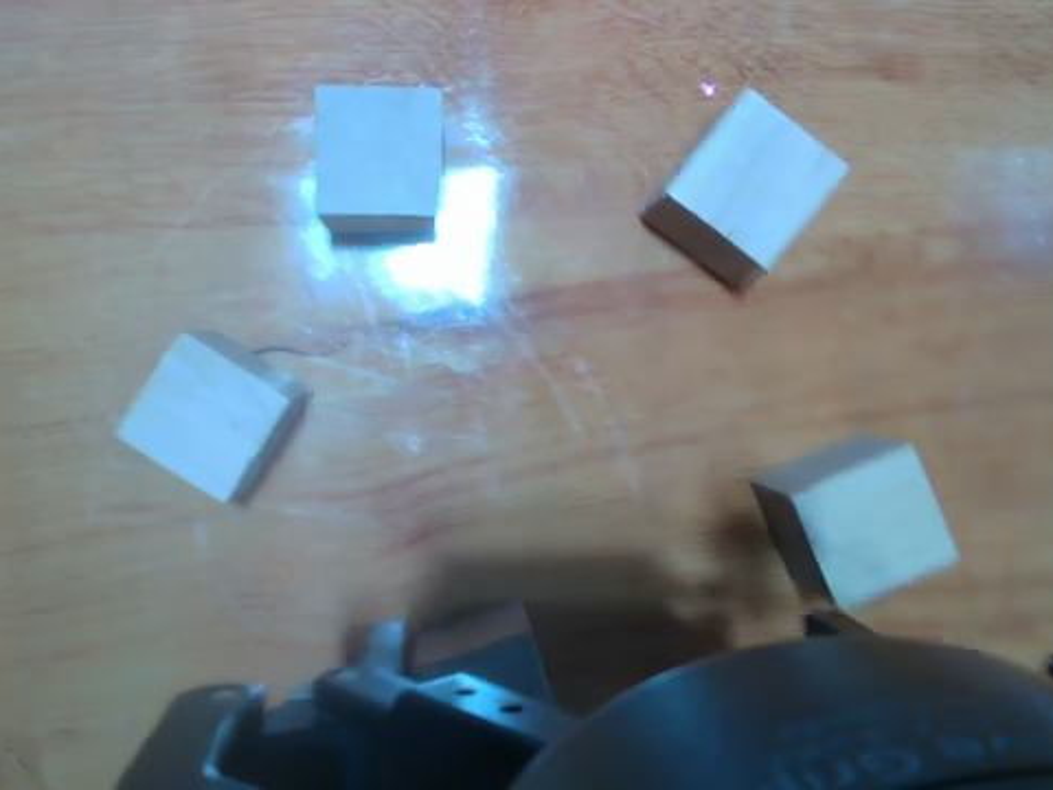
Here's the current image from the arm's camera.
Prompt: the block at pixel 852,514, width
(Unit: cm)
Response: about 6.3 cm

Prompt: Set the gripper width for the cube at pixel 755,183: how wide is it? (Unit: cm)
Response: about 6.5 cm

